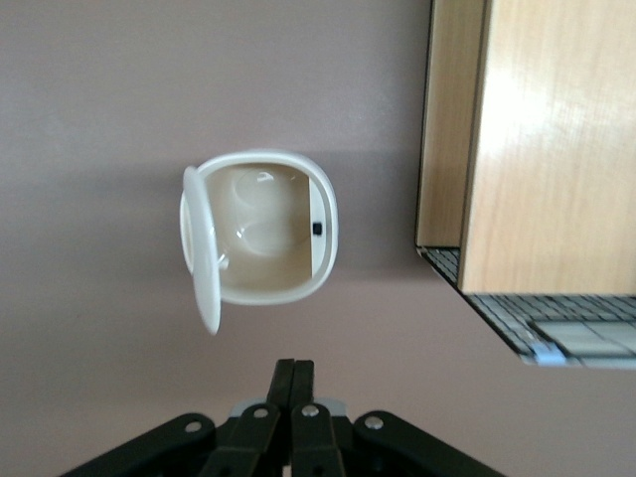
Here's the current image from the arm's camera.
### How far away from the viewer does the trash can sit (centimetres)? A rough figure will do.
Close to 46cm.

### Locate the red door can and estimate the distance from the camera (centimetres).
This photo doesn't show any red door can.

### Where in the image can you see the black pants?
I can't spot any black pants.

